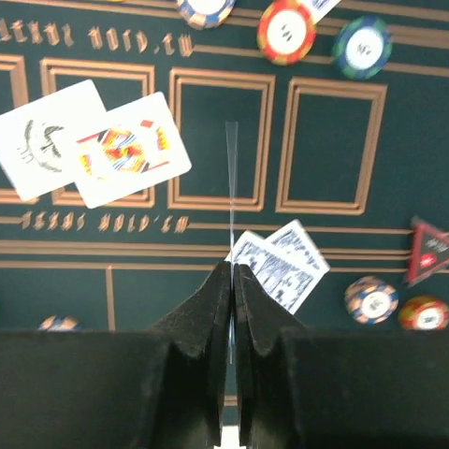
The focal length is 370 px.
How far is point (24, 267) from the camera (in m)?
0.312
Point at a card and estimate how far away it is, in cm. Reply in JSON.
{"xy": [20, 136], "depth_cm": 27.6}
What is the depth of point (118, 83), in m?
0.272
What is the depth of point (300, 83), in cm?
28.6
